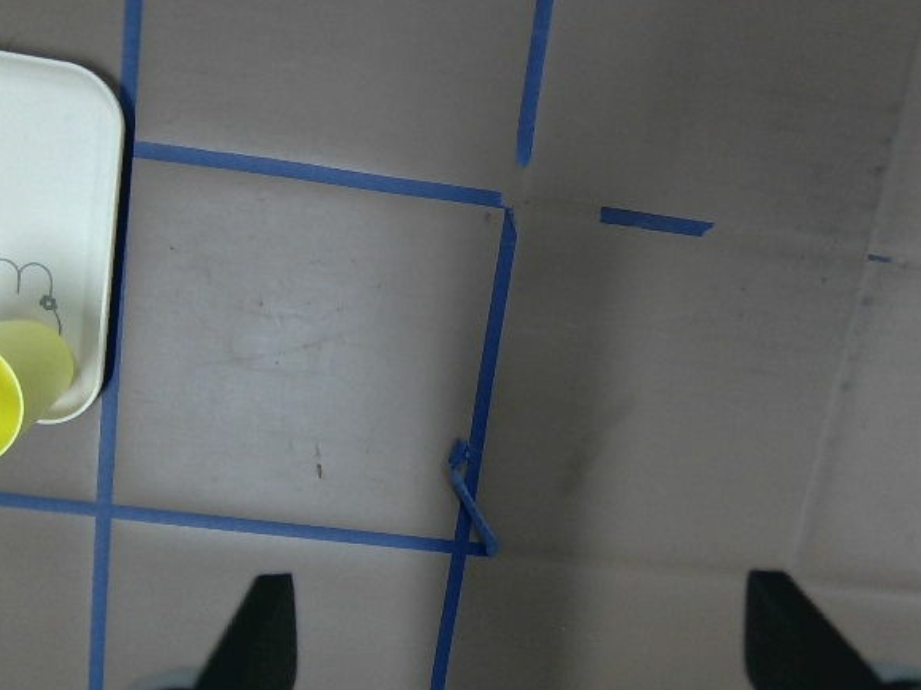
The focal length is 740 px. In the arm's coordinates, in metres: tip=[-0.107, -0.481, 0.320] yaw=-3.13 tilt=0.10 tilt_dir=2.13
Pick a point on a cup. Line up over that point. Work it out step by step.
Cup: pixel (11, 364)
Spot straight below the gripper: (459, 309)
Offset right in the picture ≈ -0.241 m
Offset up in the picture ≈ -0.010 m
Picture right, in the arm's axes = (cos(yaw), sin(yaw)) = (cos(-3.13), sin(-3.13)) = (-1.000, -0.012)
Picture up, in the arm's axes = (-sin(yaw), cos(yaw)) = (0.012, -1.000)
Move = offset right · picture right + offset up · picture up = -0.241 · (-1.000, -0.012) + (-0.010) · (0.012, -1.000) = (0.241, 0.013) m
Target = tip + move = (-0.107, -0.481) + (0.241, 0.013) = (0.134, -0.468) m
Length of the move = √(0.241² + 0.013²) = 0.241 m
Lined up already (within 0.02 m)? 0.241 ≥ 0.02, so no
